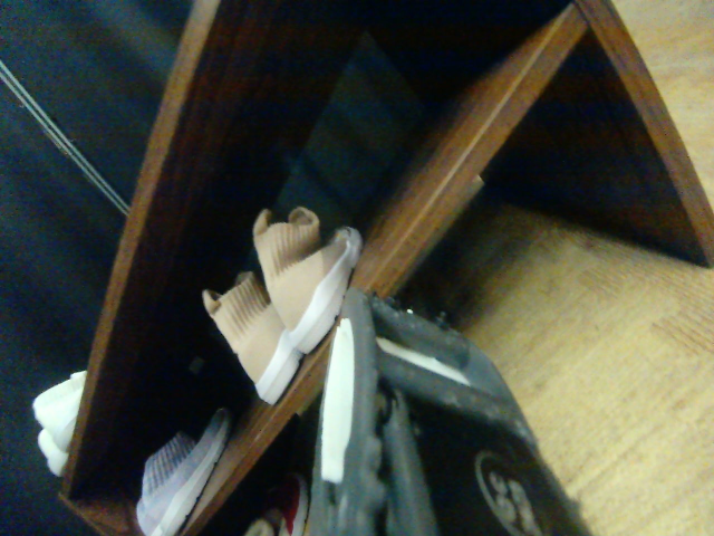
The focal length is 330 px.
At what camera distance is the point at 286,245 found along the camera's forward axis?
200mm
